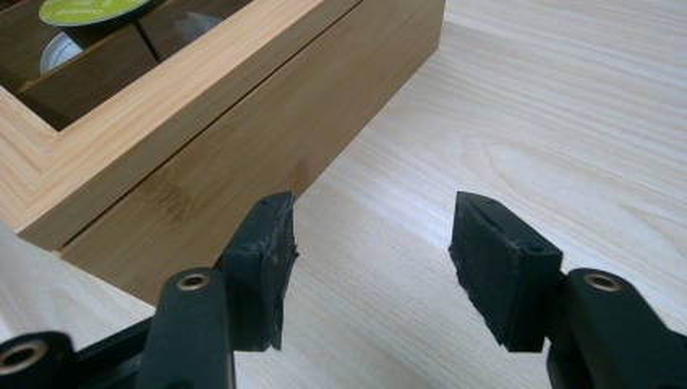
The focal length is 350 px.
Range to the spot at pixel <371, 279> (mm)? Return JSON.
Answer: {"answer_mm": 159}
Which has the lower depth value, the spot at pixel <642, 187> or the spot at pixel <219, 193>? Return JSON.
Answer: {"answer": "spot at pixel <219, 193>"}
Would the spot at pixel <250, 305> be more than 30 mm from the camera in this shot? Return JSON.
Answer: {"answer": true}
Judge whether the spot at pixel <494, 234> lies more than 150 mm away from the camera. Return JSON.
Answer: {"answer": false}
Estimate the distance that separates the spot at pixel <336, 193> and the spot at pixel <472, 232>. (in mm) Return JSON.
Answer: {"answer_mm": 104}
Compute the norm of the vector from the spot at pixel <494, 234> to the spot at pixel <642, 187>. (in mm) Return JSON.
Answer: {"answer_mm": 148}
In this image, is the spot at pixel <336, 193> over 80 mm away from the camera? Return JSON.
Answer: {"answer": true}
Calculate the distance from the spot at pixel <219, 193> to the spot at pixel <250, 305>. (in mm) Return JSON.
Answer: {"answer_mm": 72}
